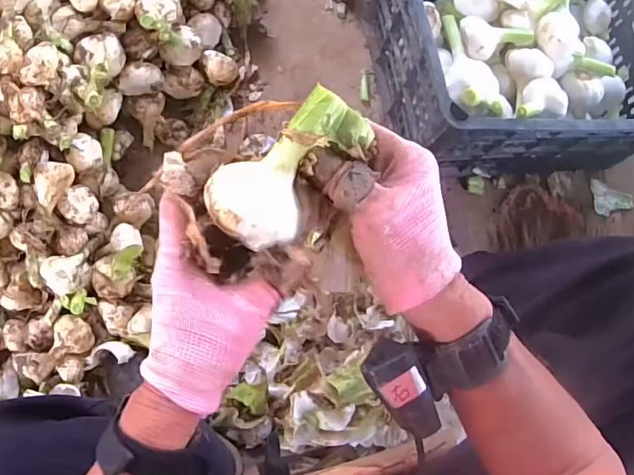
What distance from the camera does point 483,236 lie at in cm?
76.4

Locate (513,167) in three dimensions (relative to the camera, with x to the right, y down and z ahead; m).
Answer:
(0.317, -0.103, 0.770)

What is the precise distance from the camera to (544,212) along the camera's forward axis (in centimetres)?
76.9

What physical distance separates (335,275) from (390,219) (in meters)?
0.056

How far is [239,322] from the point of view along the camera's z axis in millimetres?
281

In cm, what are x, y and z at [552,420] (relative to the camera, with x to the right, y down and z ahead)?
(16.3, 11.5, 29.9)

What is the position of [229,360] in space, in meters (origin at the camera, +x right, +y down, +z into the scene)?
(-0.047, 0.070, 0.282)

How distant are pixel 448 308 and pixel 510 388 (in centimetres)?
7.0

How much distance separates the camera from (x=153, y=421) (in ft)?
0.894

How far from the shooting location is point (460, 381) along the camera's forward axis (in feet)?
1.018

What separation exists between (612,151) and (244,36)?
607mm

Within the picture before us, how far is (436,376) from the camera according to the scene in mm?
315

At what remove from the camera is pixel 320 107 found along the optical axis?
0.292 meters

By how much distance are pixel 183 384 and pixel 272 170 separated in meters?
0.133

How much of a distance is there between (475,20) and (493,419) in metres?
0.487

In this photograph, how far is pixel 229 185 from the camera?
29.3 centimetres

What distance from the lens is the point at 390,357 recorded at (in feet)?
1.022

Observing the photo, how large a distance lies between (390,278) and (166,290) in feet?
0.430
